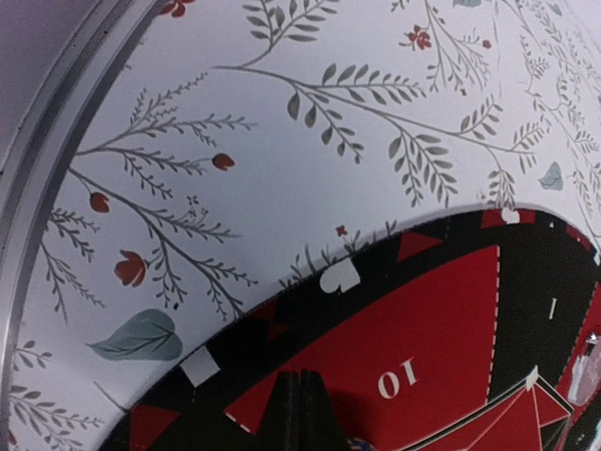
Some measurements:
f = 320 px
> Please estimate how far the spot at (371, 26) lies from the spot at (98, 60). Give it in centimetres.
About 11.1 cm
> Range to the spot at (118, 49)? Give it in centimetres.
About 9.3 cm
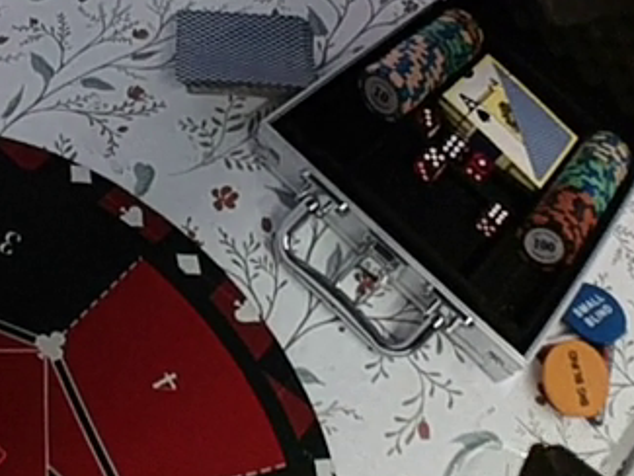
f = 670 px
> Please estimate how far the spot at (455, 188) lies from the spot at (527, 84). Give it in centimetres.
About 10.5 cm
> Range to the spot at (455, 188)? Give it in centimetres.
About 42.4 cm
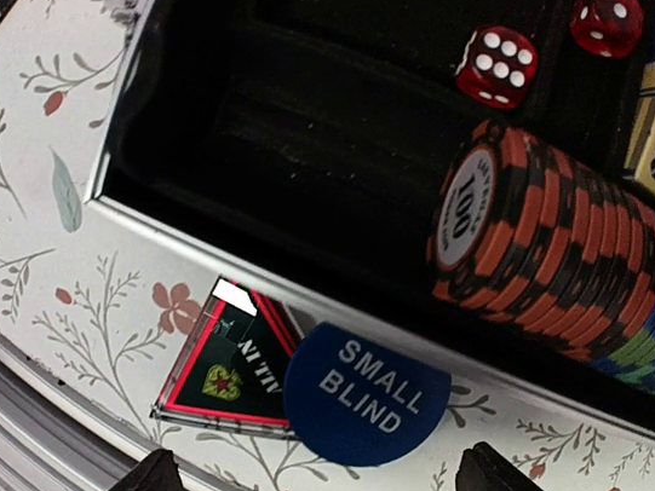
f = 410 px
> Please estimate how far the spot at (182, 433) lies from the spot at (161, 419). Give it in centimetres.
About 1.2 cm
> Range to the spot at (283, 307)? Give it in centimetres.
About 11.6 cm
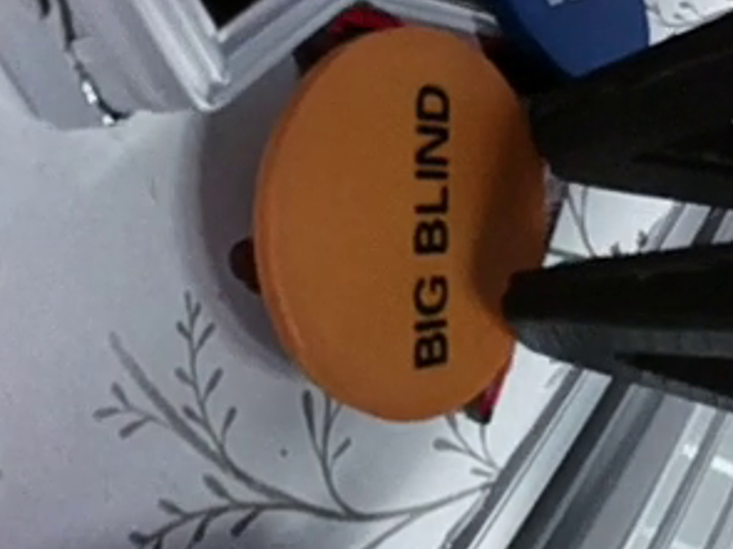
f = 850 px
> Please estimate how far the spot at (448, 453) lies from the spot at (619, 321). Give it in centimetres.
About 4.5 cm
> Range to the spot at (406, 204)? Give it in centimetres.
About 10.1 cm
